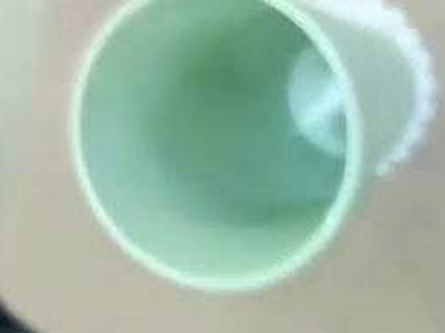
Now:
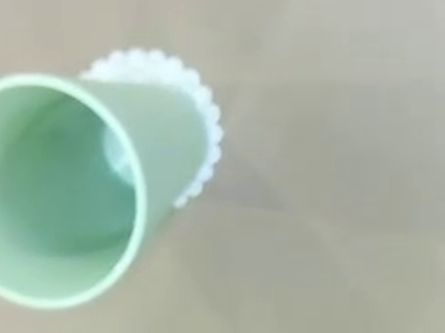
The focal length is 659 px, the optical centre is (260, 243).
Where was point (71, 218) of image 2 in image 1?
[252, 180]
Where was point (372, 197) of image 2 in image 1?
out of view
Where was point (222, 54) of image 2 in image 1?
out of view
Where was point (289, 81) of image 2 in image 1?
out of view
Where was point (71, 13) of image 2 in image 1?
out of view
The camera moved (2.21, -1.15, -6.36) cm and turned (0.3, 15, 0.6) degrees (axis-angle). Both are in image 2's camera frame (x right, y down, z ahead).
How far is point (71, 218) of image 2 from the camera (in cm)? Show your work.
Match in image 1: (252, 180)
Lens distortion: too large to triangulate
Estimated depth ≈ 32.5 cm
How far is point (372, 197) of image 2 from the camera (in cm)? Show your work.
Match in image 1: out of view, so can't triangulate
Estimated depth ≈ 37.7 cm
